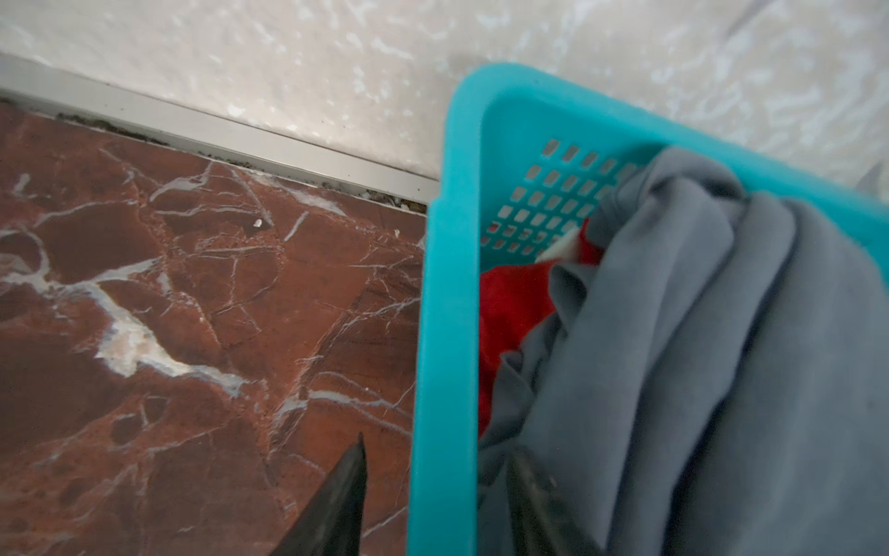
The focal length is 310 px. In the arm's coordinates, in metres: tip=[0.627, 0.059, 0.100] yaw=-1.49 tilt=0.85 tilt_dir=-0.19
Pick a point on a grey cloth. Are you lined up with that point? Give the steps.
Grey cloth: at (692, 394)
Going straight down, the gripper lands at: (430, 458)
Offset right in the picture: about 0.065 m
Offset up in the picture: about 0.016 m
Picture right, in the arm's axes = (cos(yaw), sin(yaw)) = (cos(-1.49), sin(-1.49)) = (0.081, -0.997)
Picture up, in the arm's axes = (-sin(yaw), cos(yaw)) = (0.997, 0.081)
Move = offset right * picture right + offset up * picture up = 0.065 * (0.081, -0.997) + 0.016 * (0.997, 0.081) = (0.021, -0.064) m
New position = tip + move = (0.627, 0.059) + (0.021, -0.064) = (0.648, -0.005) m
Length of the move = sqrt(0.021^2 + (-0.064)^2) = 0.067 m
Lined up (within 0.02 m)? 0.067 >= 0.02, so no
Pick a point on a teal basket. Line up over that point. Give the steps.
Teal basket: at (544, 142)
Going straight down, the gripper lands at: (430, 458)
Offset right in the picture: about 0.050 m
Offset up in the picture: about 0.114 m
Picture right, in the arm's axes = (cos(yaw), sin(yaw)) = (cos(-1.49), sin(-1.49)) = (0.081, -0.997)
Picture up, in the arm's axes = (-sin(yaw), cos(yaw)) = (0.997, 0.081)
Move = offset right * picture right + offset up * picture up = 0.050 * (0.081, -0.997) + 0.114 * (0.997, 0.081) = (0.118, -0.041) m
New position = tip + move = (0.627, 0.059) + (0.118, -0.041) = (0.745, 0.018) m
Length of the move = sqrt(0.118^2 + (-0.041)^2) = 0.125 m
Already lined up (within 0.02 m)? 0.125 >= 0.02, so no
